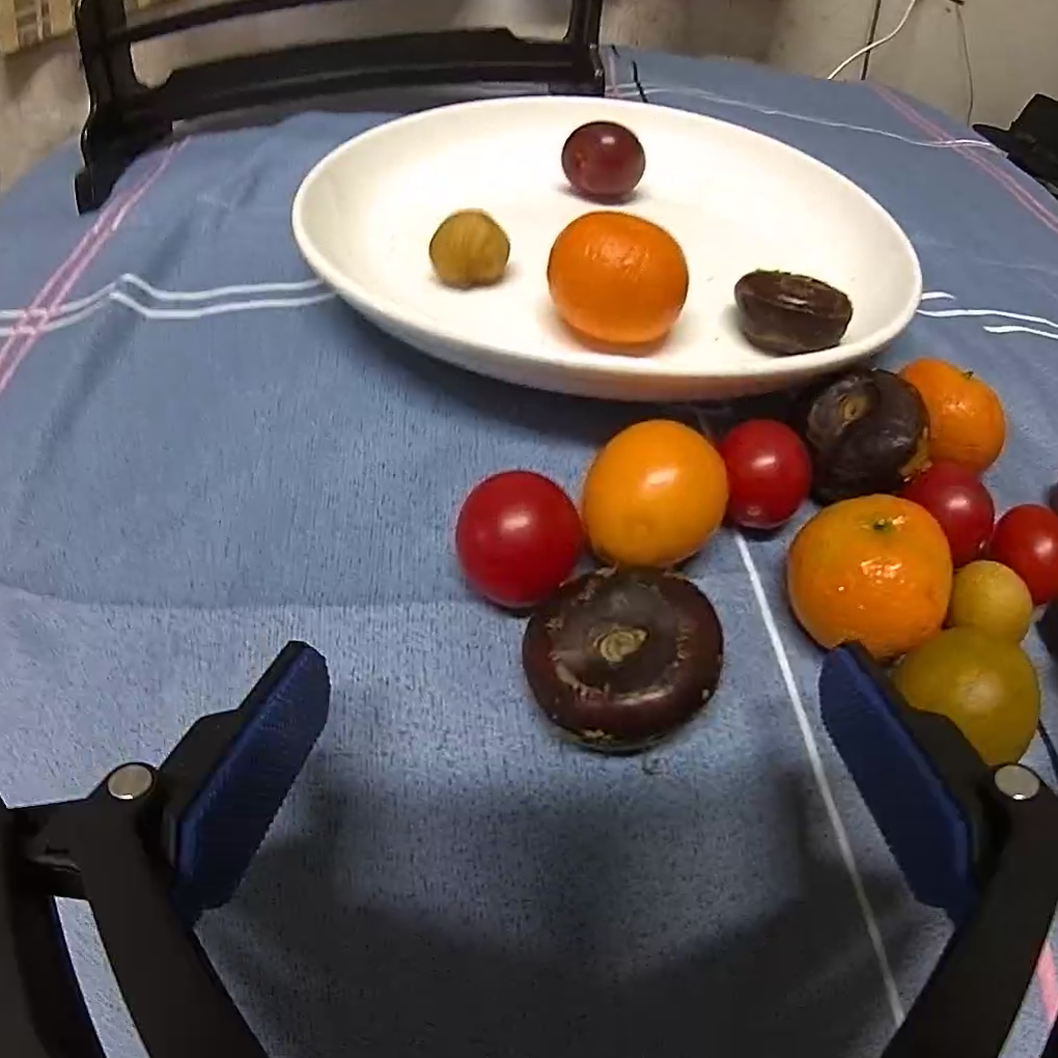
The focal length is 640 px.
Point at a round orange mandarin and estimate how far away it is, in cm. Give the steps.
Position in the image: (616, 277)
Edges: (547, 266), (686, 300)
Span in pixels = √((686 − 547)² + (300 − 266)²) = 143 px
Real span ≈ 4.4 cm
Distance = focal length × real span / span in pixels = 640 × 4.4 / 143 = 19.7 cm
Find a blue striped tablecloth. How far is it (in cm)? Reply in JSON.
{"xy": [168, 521], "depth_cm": 15.3}
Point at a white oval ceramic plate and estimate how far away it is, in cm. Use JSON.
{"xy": [879, 251], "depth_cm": 24.3}
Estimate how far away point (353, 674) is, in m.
0.134
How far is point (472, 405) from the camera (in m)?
0.193
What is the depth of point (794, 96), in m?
0.508
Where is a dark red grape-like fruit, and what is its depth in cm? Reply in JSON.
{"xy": [604, 160], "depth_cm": 26.5}
